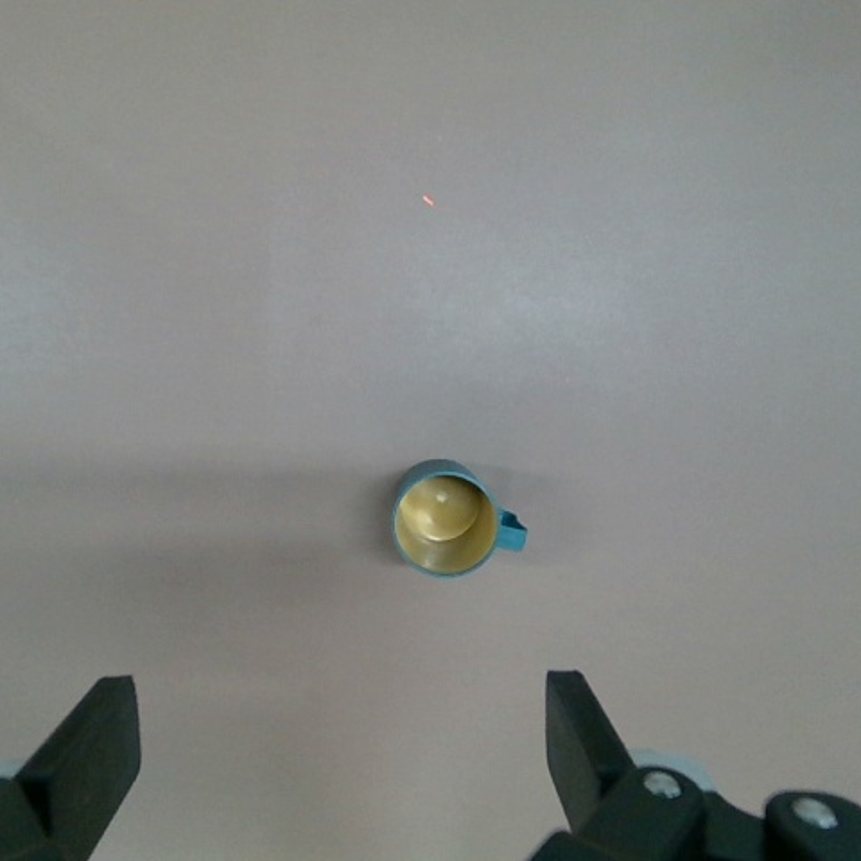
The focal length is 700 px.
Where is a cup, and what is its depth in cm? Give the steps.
Location: (449, 524)
Edges: (402, 479), (483, 560)
Apparent size = √((483 - 402)² + (560 - 479)²) = 115 px
Physical size ≈ 9.4 cm
Distance = focal length · physical size / apparent size = 700 · 9.4 / 115 = 57.2 cm
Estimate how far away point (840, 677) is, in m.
0.62
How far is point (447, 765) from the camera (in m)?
0.64
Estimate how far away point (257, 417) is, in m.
0.62
